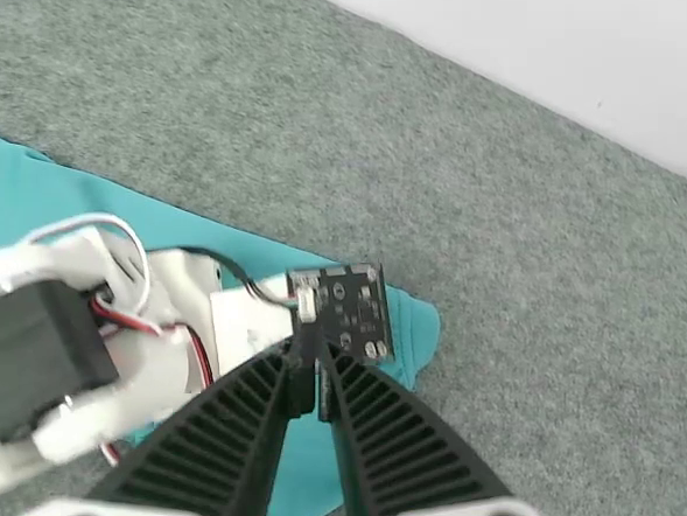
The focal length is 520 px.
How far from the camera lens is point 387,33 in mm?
459

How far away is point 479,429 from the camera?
0.368m

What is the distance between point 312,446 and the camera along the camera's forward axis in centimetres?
32.4

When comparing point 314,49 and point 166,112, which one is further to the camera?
point 314,49

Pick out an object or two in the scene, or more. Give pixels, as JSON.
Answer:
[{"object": "small circuit board", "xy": [346, 311]}]

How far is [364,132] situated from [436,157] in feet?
0.213

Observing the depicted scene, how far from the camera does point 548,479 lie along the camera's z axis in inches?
14.74

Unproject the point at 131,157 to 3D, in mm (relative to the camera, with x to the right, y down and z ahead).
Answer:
(-136, -65, 342)

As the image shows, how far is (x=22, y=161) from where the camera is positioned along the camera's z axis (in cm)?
31.7

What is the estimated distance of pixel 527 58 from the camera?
46.0cm

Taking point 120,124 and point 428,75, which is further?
point 428,75

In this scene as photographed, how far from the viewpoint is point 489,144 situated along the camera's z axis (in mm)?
459

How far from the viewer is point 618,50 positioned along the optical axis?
0.434 m

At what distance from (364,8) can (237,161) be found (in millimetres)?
190

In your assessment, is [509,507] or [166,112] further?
[166,112]

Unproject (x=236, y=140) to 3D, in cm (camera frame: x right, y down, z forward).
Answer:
(-7.6, -8.3, 37.4)

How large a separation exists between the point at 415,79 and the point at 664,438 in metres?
0.360
